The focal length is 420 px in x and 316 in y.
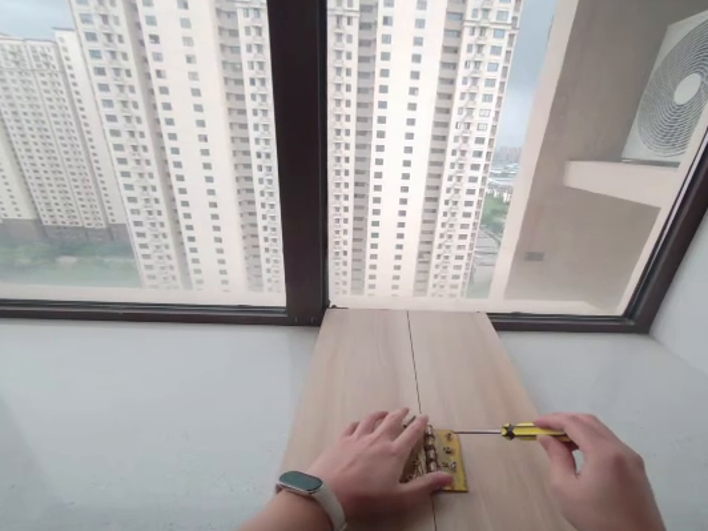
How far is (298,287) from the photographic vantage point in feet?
2.706

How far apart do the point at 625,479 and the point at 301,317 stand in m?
0.671

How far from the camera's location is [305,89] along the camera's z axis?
0.671m

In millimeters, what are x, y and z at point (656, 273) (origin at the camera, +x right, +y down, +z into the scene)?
(629, 19, 796)

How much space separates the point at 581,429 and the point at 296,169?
0.634m

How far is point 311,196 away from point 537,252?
4.116 feet

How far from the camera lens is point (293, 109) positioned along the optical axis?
2.252 feet

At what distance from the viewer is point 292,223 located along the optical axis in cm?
77.4

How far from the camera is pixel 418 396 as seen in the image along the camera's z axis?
0.587 m

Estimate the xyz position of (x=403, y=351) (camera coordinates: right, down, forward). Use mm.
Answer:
(85, 199, 702)

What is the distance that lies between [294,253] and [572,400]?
631mm

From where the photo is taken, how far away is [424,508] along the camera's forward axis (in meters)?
0.403

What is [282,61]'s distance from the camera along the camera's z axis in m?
0.657

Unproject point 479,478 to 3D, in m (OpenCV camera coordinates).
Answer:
(0.143, 0.325, 0.442)

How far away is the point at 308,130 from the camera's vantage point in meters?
0.694

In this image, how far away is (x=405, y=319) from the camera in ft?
2.686

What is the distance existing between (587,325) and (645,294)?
151 mm
